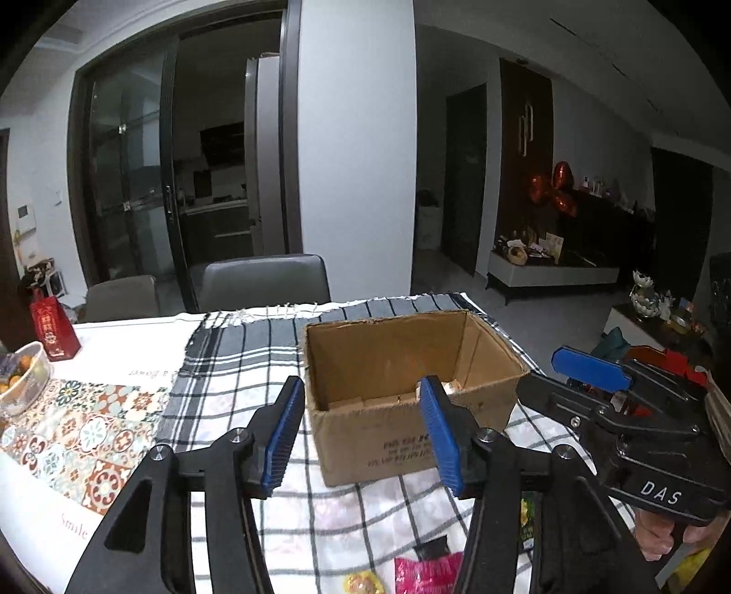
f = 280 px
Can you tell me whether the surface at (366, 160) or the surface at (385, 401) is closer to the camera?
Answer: the surface at (385, 401)
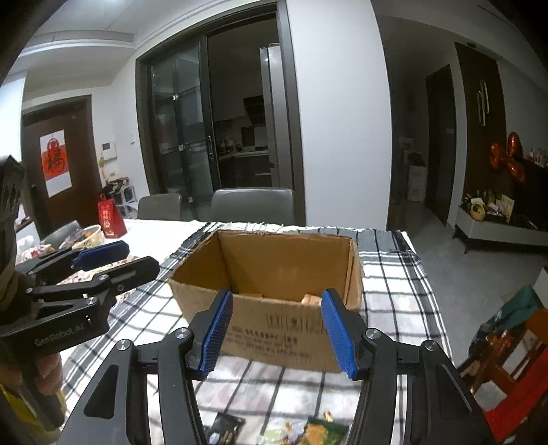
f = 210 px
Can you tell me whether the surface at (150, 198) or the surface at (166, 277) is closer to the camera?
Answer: the surface at (166, 277)
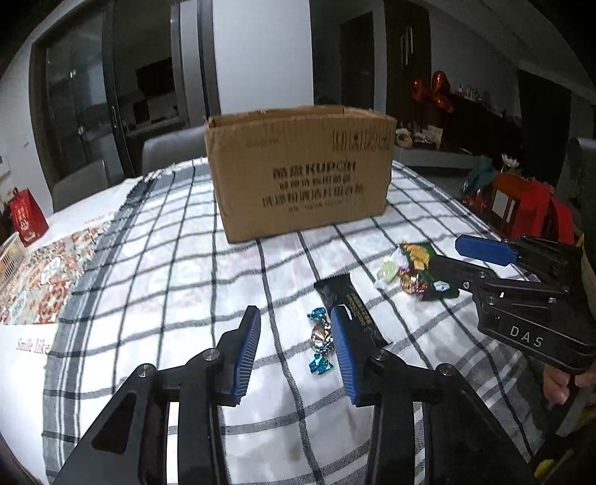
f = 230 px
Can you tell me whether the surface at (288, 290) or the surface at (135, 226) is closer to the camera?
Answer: the surface at (288, 290)
